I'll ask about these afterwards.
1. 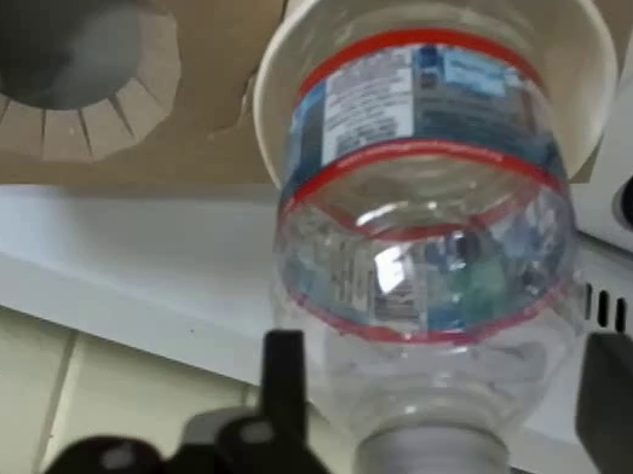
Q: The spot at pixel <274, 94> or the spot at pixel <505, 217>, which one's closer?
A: The spot at pixel <505, 217>
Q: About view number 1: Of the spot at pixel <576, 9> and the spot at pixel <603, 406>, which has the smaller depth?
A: The spot at pixel <603, 406>
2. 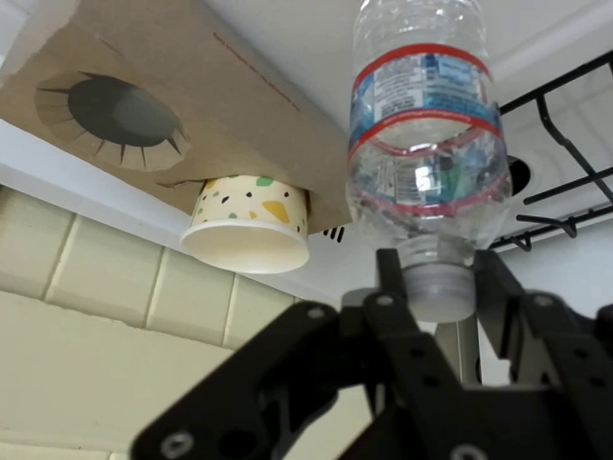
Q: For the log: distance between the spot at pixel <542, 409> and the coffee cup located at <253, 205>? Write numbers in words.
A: Nine inches
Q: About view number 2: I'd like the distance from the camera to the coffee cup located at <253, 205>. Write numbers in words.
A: Twelve inches
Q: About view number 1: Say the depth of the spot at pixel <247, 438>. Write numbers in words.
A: Five inches
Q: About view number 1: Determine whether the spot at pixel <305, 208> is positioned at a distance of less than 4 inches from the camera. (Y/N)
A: N
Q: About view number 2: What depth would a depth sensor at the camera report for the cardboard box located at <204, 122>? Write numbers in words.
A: Eleven inches
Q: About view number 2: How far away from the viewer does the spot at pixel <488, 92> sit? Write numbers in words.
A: Eight inches
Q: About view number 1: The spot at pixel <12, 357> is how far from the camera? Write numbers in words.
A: Fifteen inches
